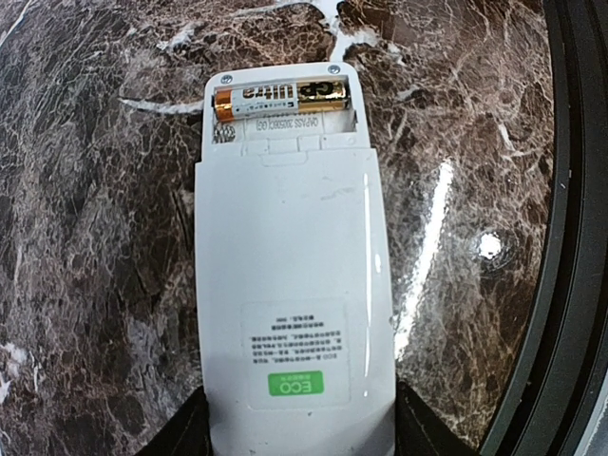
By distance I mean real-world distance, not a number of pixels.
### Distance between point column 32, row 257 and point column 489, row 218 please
approx 184 millimeters

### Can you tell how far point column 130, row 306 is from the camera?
That's 104 millimeters.

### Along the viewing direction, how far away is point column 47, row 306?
It's roughly 106 millimeters from the lens.

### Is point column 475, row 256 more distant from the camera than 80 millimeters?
Yep

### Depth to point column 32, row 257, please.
That's 109 millimeters.

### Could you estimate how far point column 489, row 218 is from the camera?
Point column 489, row 218 sits about 102 millimeters away.

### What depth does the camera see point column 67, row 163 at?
115 millimeters, roughly.

